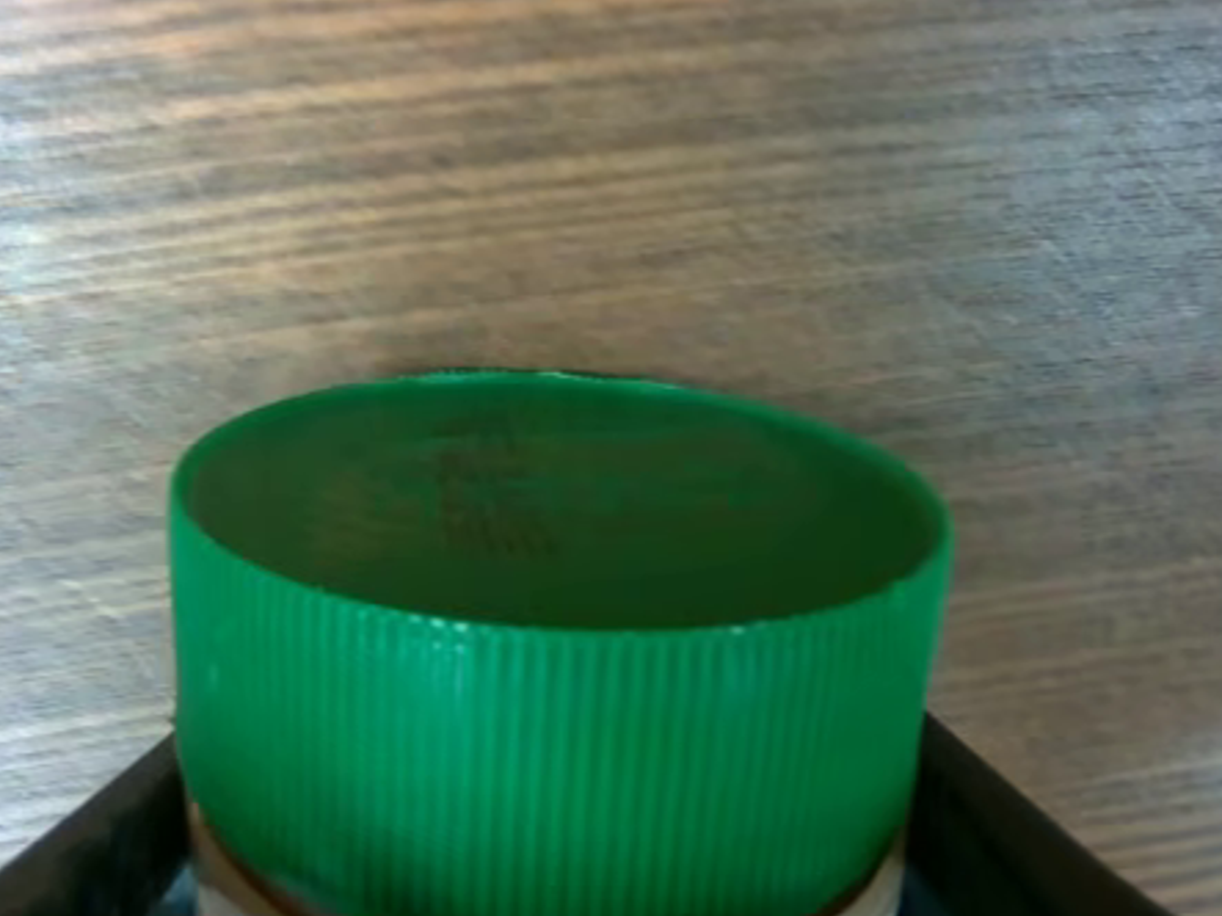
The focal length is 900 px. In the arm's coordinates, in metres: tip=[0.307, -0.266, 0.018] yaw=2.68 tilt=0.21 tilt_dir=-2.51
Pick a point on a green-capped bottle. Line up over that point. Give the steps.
Green-capped bottle: pixel (558, 633)
Spot straight below the gripper: (525, 629)
Error right in the image ≈ -0.002 m
Error up in the image ≈ 0.030 m
Image right, in the arm's axes = (cos(yaw), sin(yaw)) = (cos(2.68), sin(2.68)) = (-0.895, 0.445)
Image up, in the arm's axes = (-sin(yaw), cos(yaw)) = (-0.445, -0.895)
Move = error right · image right + error up · image up = -0.002 · (-0.895, 0.445) + 0.030 · (-0.445, -0.895) = (-0.012, -0.028) m
Target = tip + move = (0.307, -0.266) + (-0.012, -0.028) = (0.295, -0.294) m
Length of the move = √((-0.012)² + (-0.028)²) = 0.030 m
Lined up already (within 0.02 m)? 0.030 ≥ 0.02, so no
